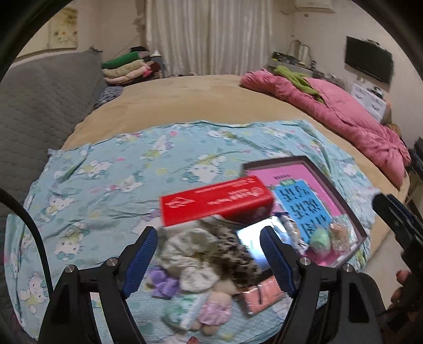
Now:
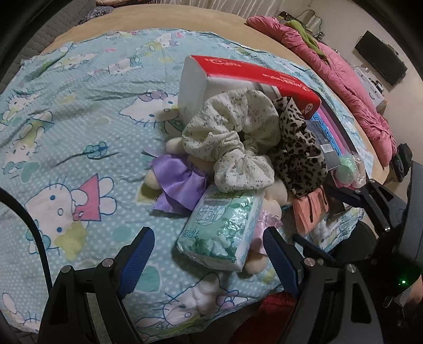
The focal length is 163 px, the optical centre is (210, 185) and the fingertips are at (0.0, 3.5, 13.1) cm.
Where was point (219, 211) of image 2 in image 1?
[178, 301]
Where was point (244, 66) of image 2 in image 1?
[197, 199]
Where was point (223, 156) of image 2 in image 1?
[181, 271]
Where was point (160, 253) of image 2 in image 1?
[154, 317]
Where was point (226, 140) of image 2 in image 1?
[180, 264]
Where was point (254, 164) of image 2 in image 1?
[198, 276]
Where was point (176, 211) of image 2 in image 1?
[164, 296]
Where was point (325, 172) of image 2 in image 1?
[258, 273]
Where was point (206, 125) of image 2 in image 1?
[168, 257]
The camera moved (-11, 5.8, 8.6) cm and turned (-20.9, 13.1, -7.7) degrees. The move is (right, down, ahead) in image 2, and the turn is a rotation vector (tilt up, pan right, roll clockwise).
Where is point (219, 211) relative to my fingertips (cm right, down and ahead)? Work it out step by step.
Same point in image 1: (178, 301)
Lens distortion: too large to triangulate
Estimated depth ≈ 11.6 cm
Right of the camera = (x - centre x) * depth / focal length = (219 - 210) * 11.6 / 163 = 0.6 cm
Down from the camera = (y - centre y) * depth / focal length = (211 - 185) * 11.6 / 163 = 1.9 cm
Offset = (right, down, depth) - fingertips = (0.6, 1.9, 11.6) - (0.0, 3.5, 13.1) = (0.6, -1.6, -1.5) cm
Between the fingers? no
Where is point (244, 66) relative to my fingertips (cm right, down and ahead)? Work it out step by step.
Same point in image 1: (197, 199)
Lens distortion: too large to triangulate
Estimated depth ≈ 14.0 cm
Right of the camera ≈ 3.7 cm
Down from the camera ≈ -13.0 cm
Offset = (right, down, depth) - fingertips = (3.7, -13.0, 14.0) - (0.0, 3.5, 13.1) = (3.7, -16.5, 0.9) cm
Between the fingers? no
